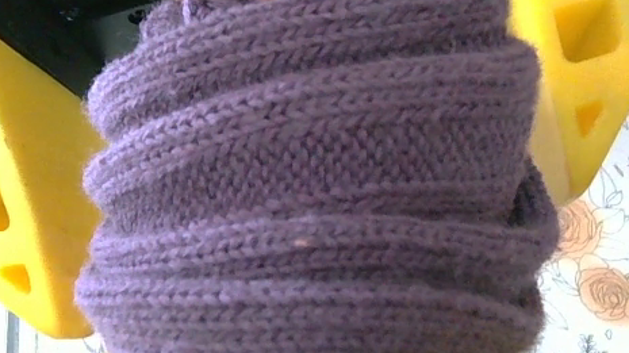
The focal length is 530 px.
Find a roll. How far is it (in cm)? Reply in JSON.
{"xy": [313, 226], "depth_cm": 4.6}
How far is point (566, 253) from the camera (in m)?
0.28
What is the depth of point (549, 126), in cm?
9.0
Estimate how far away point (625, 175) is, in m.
0.29
